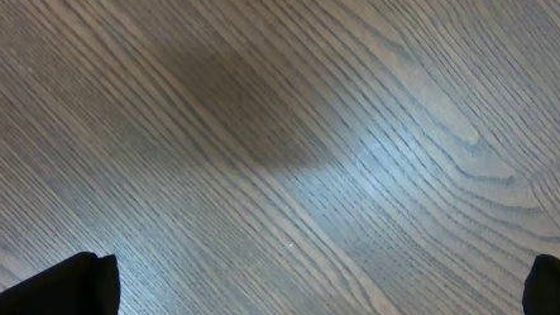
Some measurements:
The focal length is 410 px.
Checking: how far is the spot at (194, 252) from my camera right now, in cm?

29 cm

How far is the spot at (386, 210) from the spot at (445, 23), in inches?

5 in

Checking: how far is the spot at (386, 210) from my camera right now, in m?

0.28 m

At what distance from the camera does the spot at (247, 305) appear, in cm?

29 cm

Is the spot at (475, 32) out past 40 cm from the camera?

nope

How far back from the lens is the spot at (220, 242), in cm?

29 cm

